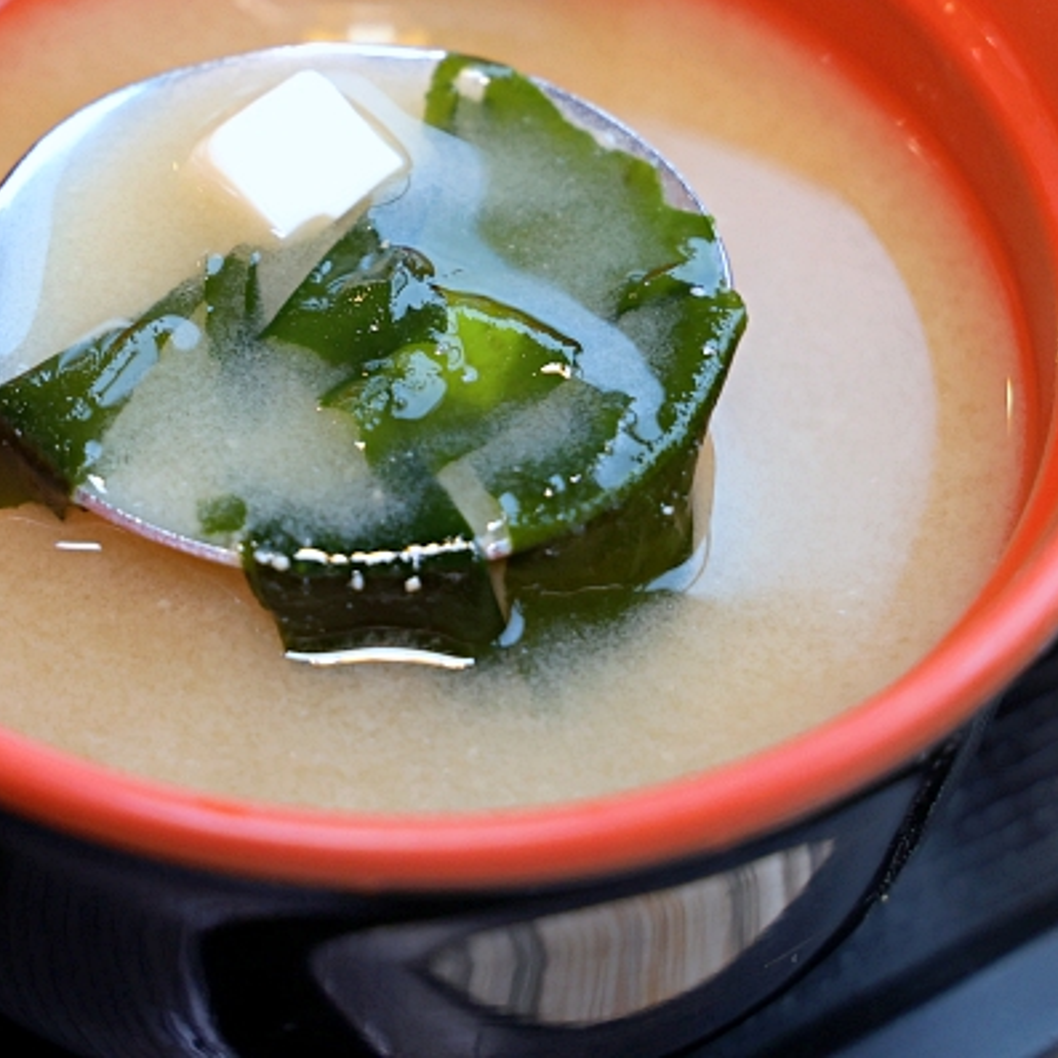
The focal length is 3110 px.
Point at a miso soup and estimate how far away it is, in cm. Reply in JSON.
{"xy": [187, 643], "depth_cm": 20.8}
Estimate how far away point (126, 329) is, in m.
0.22
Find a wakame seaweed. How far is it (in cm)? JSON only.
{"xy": [446, 387], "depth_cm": 21.0}
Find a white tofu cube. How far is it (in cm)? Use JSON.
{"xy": [299, 153], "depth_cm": 22.4}
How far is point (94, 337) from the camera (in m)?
0.22
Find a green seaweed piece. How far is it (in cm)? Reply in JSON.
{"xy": [99, 385], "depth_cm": 21.3}
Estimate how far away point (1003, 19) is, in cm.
22.5
